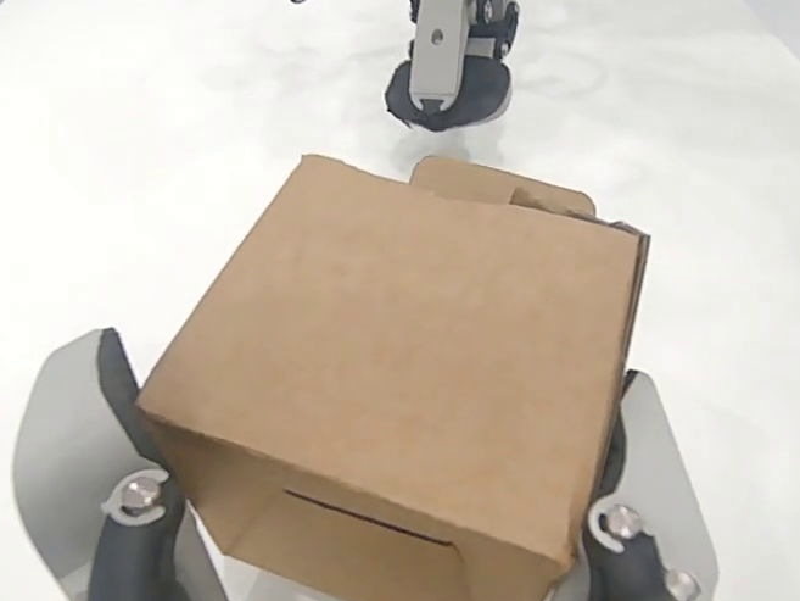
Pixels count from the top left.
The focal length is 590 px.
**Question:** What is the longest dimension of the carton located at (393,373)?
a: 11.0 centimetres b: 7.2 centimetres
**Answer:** a

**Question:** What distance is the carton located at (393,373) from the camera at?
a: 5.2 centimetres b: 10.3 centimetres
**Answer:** b

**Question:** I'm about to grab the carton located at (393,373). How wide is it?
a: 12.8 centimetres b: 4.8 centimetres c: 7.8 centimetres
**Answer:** c

